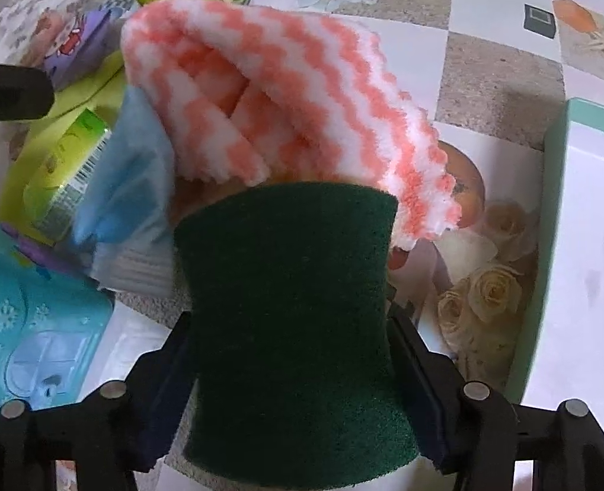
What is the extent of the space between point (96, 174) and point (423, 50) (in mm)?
161

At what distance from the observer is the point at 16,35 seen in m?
0.28

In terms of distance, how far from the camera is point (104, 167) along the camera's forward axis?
0.12 m

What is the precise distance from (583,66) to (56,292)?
27.8 cm

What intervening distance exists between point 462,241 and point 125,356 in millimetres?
157

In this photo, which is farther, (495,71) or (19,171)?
(19,171)

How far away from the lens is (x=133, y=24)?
12.3 cm

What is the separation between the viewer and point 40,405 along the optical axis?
12.2 cm

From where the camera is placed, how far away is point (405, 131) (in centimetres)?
11.3

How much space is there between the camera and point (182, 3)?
11.4cm

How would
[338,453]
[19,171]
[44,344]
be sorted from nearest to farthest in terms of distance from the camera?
[338,453] < [44,344] < [19,171]

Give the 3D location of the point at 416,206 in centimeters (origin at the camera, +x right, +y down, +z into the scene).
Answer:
(3.9, -1.3, 12.0)

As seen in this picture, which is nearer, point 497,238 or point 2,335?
point 2,335

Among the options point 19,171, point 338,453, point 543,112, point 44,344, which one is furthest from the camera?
point 19,171

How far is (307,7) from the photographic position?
18.1cm

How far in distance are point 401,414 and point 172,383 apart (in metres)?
0.06

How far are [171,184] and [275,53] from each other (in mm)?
56

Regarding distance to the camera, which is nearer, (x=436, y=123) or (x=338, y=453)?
(x=338, y=453)

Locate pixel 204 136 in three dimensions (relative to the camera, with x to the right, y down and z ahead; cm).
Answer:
(-3.2, -3.5, 11.2)

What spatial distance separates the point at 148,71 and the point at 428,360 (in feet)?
0.45

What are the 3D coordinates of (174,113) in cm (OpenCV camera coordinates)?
(-4.4, -4.6, 11.5)

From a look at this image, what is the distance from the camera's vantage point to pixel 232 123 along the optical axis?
112 mm

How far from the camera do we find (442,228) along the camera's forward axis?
0.13m
